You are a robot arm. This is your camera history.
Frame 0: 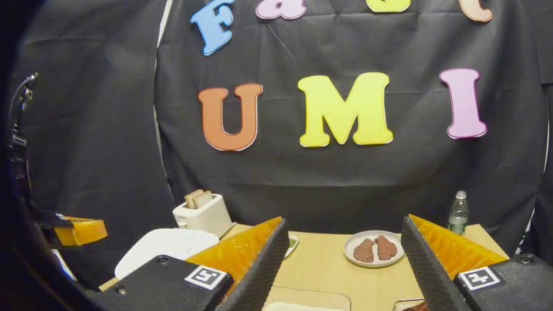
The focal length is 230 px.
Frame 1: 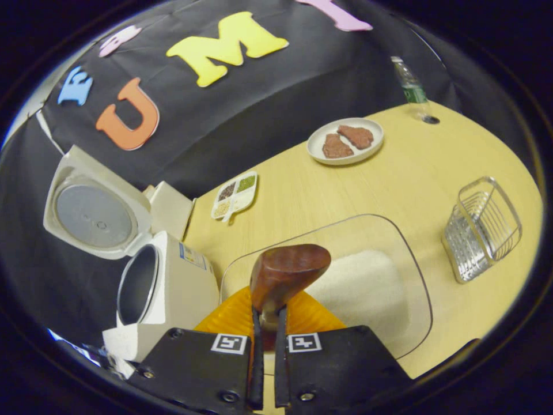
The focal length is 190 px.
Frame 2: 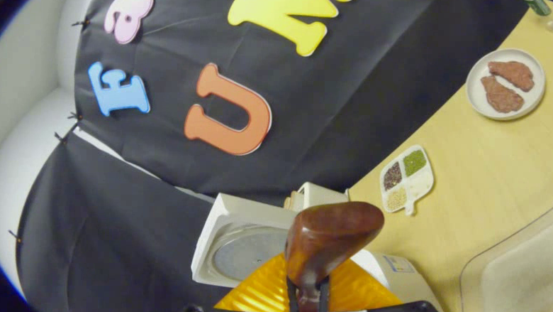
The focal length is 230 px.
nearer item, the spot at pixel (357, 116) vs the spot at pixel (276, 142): the spot at pixel (357, 116)
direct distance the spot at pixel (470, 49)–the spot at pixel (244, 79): 70.3 centimetres
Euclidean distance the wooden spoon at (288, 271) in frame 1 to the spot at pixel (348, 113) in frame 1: 67.8 centimetres
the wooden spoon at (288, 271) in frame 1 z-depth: 6.9 centimetres
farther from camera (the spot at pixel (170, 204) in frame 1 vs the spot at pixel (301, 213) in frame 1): the spot at pixel (170, 204) in frame 1
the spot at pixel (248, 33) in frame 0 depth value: 90.3 centimetres
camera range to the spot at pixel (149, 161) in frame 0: 96.7 centimetres
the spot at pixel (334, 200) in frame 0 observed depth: 87.4 centimetres
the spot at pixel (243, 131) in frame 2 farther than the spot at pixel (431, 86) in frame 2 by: 26.1 centimetres
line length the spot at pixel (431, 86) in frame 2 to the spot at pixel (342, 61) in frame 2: 27.4 centimetres
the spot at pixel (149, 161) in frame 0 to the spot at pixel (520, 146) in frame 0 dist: 165.0 centimetres
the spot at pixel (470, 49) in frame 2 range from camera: 39.3 centimetres
